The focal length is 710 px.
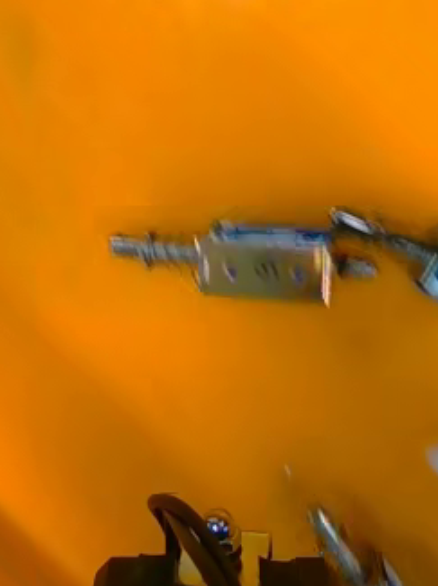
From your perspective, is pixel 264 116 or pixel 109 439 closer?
pixel 264 116

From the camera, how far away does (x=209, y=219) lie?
0.568 ft

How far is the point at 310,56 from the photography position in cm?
15.8

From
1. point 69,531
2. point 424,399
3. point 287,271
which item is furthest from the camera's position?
point 69,531

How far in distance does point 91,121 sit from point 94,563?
12.8 cm

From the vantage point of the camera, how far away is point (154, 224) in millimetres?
175

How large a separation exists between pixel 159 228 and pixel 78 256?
2.3cm

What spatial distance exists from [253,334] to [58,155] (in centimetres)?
6.6

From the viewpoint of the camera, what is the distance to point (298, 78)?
0.524 ft

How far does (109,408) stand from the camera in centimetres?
19.4

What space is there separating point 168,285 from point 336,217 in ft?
0.15

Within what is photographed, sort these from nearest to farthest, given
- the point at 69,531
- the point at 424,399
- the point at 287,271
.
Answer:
1. the point at 287,271
2. the point at 424,399
3. the point at 69,531

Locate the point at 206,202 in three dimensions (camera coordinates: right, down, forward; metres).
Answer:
(-0.003, -0.022, 0.172)

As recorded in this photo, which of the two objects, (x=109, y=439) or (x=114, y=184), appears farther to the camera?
(x=109, y=439)

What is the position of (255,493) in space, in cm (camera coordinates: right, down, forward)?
(1.0, 5.5, 19.9)

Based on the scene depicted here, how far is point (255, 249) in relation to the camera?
0.16 m

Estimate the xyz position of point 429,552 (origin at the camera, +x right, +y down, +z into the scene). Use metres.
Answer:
(0.058, 0.071, 0.199)

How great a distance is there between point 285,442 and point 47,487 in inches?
2.74

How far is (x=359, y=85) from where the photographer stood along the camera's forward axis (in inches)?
6.25

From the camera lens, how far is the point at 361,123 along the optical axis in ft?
0.53

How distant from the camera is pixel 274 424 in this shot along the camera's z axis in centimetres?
19.1

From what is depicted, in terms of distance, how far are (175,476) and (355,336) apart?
6.4 centimetres
